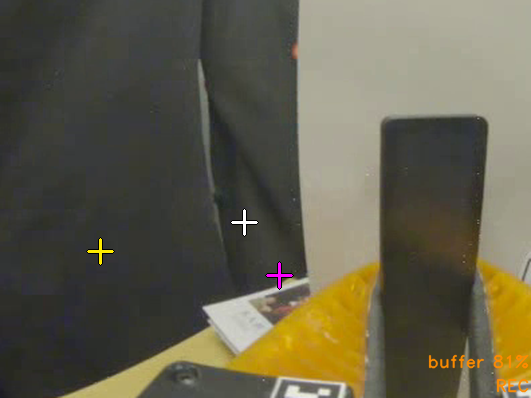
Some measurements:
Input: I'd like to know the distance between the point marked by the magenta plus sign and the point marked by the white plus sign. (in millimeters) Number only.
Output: 171
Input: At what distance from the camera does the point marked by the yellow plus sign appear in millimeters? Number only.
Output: 1042
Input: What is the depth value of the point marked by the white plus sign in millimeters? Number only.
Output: 1127
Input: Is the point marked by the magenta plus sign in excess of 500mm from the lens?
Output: Yes.
